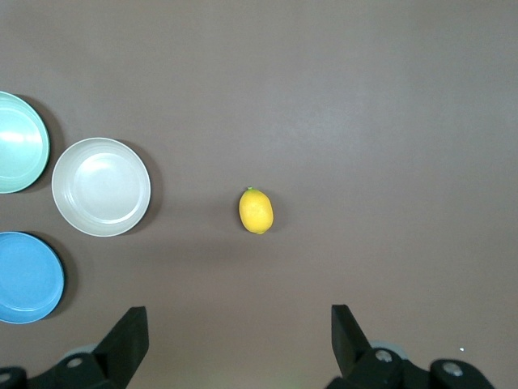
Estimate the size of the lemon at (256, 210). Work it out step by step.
True size ~ 8.3 cm
Edge pixels: (256, 189), (256, 232)
Apparent size = 232 - 189 = 43 px
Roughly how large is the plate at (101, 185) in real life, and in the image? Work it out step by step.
True size ~ 19.7 cm
Edge pixels: (101, 138), (101, 236)
Apparent size = 236 - 138 = 98 px
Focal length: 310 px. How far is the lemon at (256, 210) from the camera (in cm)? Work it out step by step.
Distance = focal length * true size / apparent size = 310 * 8.3 / 43 = 59.8 cm
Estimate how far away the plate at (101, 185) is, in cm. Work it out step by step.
Distance = focal length * true size / apparent size = 310 * 19.7 / 98 = 62.3 cm
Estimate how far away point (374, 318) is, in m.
0.66
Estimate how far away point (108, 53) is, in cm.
61.1
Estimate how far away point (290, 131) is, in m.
0.62
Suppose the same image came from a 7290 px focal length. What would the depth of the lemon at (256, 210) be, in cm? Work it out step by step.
Distance = focal length * true size / apparent size = 7290 * 8.3 / 43 = 1407.1 cm
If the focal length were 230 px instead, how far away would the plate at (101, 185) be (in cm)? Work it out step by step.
Distance = focal length * true size / apparent size = 230 * 19.7 / 98 = 46.2 cm
